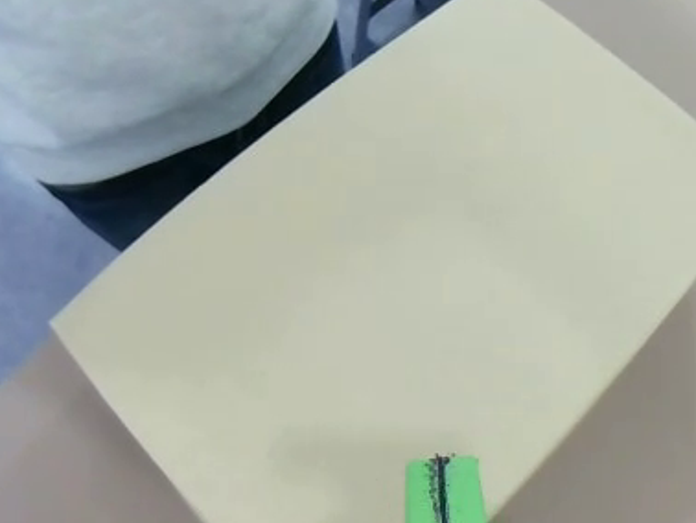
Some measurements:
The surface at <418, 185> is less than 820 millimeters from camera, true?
Yep

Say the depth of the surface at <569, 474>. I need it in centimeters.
About 39.2 centimeters

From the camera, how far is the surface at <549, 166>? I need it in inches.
About 13.3 inches

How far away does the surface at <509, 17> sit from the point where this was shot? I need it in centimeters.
About 37.7 centimeters

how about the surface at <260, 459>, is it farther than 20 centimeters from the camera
Yep

